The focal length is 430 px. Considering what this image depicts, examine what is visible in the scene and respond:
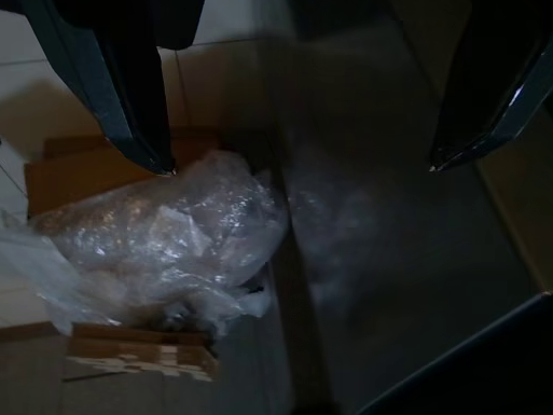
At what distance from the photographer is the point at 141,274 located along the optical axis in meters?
0.995

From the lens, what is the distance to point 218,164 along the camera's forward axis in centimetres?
96.1

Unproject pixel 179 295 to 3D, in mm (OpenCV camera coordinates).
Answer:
(-235, 214, 1024)

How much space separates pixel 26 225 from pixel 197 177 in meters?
0.414

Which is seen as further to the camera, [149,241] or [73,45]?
[149,241]

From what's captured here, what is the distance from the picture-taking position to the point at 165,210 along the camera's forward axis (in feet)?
3.069

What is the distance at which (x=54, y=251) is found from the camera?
953mm

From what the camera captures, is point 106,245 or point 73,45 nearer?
point 73,45

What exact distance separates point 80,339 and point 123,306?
0.411 ft

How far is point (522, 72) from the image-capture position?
0.073 meters

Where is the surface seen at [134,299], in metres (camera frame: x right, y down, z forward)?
(-0.345, 0.222, 1.021)

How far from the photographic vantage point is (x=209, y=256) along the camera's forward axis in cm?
99.3

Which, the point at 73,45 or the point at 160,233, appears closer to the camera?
the point at 73,45

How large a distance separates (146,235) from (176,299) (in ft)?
0.599

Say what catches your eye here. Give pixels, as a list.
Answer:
- clear plastic bag (159,232)

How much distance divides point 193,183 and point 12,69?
517 millimetres

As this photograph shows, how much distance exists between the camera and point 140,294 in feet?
3.332

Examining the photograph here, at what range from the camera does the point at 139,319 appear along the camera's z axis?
104.0 centimetres
